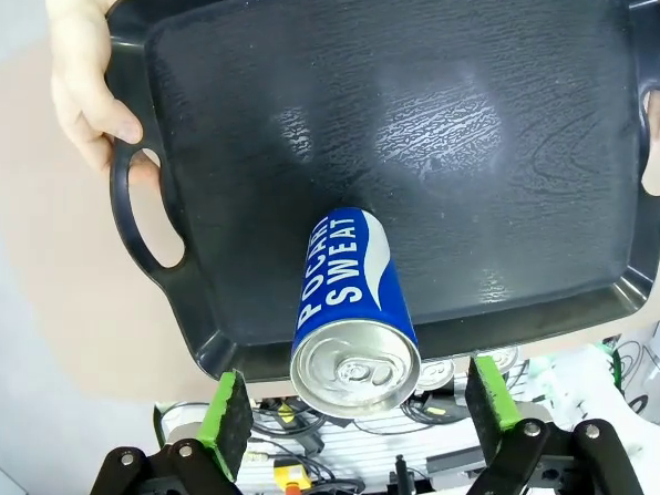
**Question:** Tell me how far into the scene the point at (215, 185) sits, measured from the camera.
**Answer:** Around 28.0 cm.

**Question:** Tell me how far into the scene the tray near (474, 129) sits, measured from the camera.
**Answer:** Around 25.8 cm.

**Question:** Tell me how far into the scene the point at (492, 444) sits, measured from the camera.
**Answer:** Around 9.5 cm.

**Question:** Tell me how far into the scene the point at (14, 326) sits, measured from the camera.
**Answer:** Around 166.6 cm.

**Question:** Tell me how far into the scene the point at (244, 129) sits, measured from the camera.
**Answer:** Around 26.3 cm.

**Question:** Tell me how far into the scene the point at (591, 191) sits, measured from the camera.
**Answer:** Around 27.1 cm.

